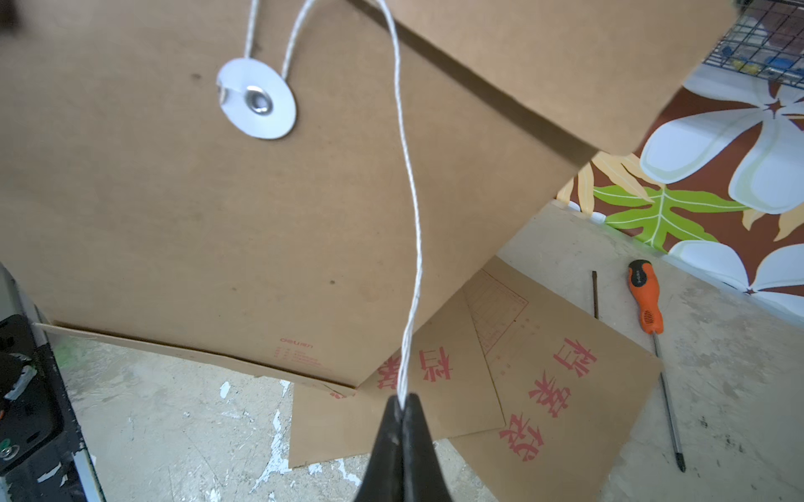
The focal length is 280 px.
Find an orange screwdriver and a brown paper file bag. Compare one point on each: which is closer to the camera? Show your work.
Orange screwdriver: pixel (643, 283), depth ~ 41.0 cm
Brown paper file bag: pixel (573, 375), depth ~ 33.8 cm
Depths: 33.8 < 41.0
Closer to the camera: brown paper file bag
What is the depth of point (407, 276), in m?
0.14
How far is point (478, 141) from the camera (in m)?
0.09
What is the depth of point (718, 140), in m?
0.39
